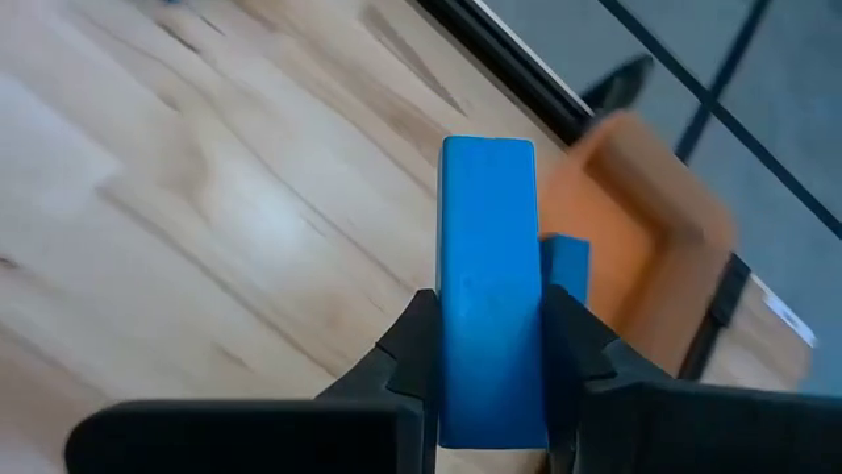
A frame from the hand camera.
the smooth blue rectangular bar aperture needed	0.9 in
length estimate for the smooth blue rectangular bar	2.9 in
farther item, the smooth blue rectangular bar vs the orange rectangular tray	the orange rectangular tray
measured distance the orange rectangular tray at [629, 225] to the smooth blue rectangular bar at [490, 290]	11.7 in
